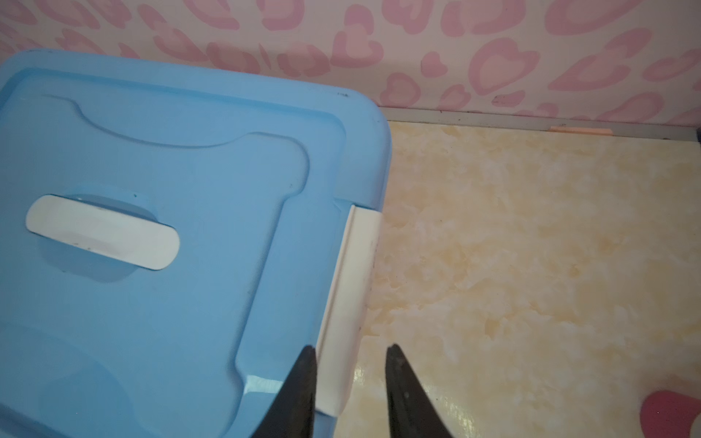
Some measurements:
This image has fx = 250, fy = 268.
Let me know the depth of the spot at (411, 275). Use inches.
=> Its depth is about 11.6 in.
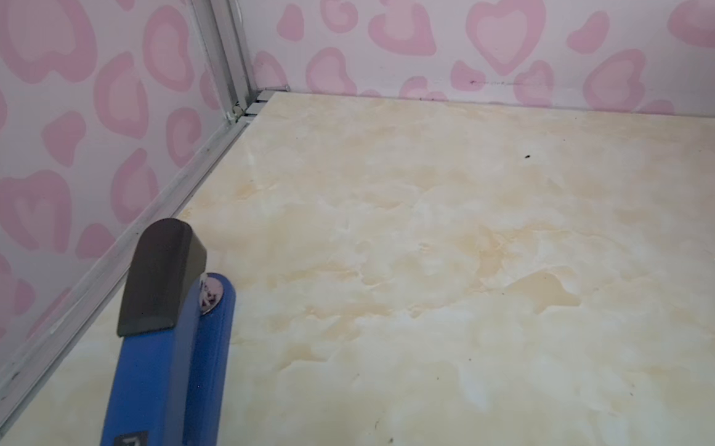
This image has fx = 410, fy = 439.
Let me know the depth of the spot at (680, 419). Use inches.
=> Its depth is about 7.0 in.
